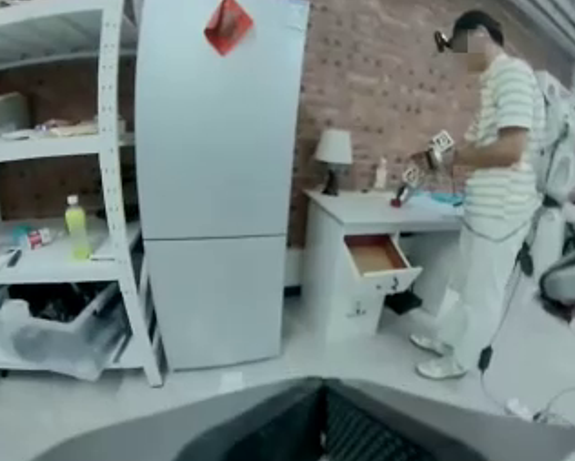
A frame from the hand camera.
camera to the spot at x=84, y=172 distance pls
Estimated at 4.3 ft.
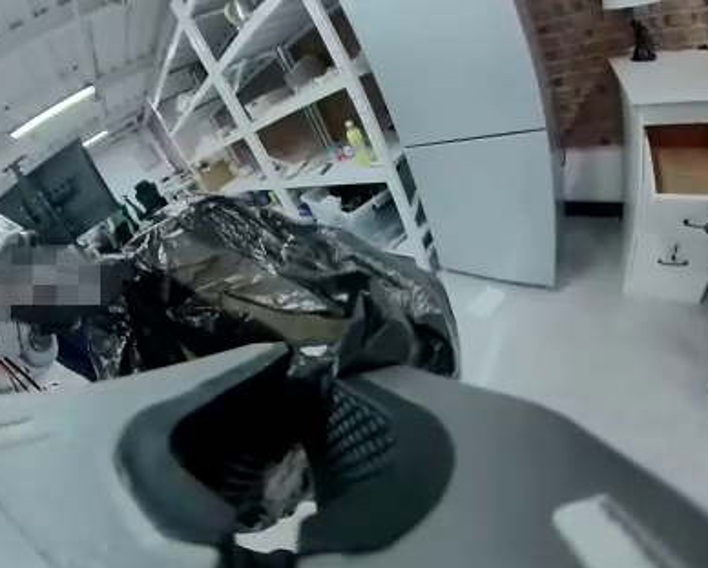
camera to the spot at x=124, y=132 distance pls
Estimated at 11.9 ft.
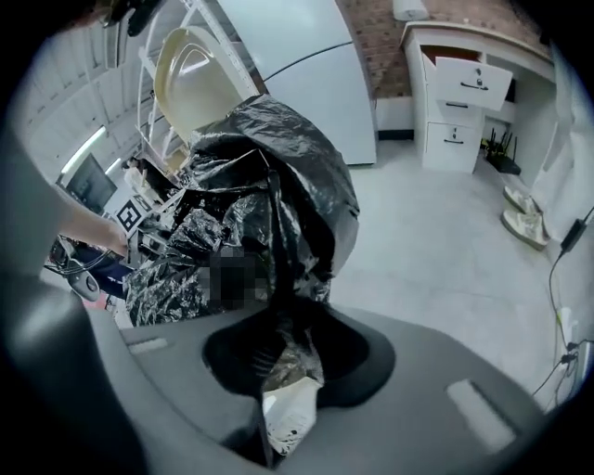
camera to the spot at x=351, y=169 distance pls
Estimated at 2.8 ft.
